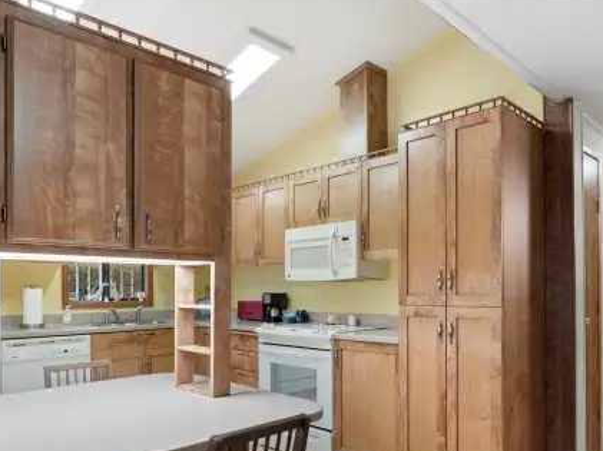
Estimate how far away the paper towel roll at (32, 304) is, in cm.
432.4
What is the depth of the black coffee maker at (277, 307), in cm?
491.8
